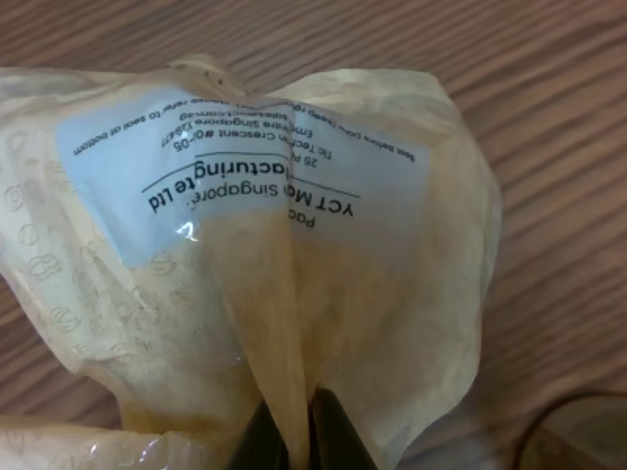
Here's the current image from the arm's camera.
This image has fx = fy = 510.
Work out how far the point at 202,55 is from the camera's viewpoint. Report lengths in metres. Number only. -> 0.209
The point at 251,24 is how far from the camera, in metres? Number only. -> 0.210
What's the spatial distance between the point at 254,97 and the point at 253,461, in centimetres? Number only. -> 15.9
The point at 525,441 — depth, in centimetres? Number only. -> 20.7
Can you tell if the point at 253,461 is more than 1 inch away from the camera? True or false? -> True
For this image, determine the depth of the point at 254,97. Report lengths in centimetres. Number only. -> 20.1
